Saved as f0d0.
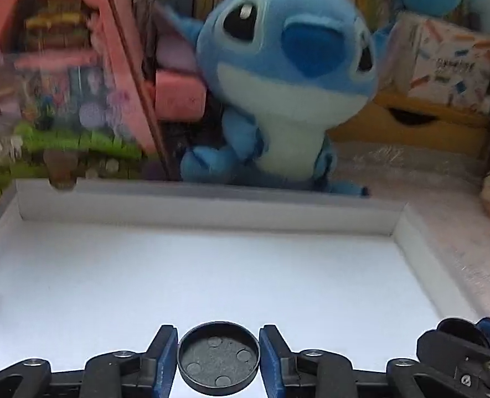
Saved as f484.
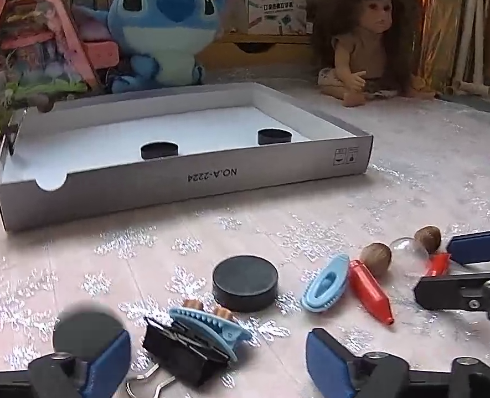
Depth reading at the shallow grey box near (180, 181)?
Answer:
28.3 centimeters
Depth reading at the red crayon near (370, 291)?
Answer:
20.1 centimeters
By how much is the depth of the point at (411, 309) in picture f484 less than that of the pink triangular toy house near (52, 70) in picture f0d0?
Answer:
6.6 centimeters
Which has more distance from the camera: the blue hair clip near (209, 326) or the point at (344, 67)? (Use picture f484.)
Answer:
the point at (344, 67)
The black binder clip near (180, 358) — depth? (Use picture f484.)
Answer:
15.2 centimeters
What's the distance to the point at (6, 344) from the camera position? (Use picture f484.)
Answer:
16.1 centimeters
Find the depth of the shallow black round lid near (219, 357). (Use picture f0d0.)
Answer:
14.8 centimeters
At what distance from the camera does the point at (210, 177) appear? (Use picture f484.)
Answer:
29.2 centimeters
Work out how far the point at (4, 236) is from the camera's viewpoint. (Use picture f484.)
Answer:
23.8 centimeters
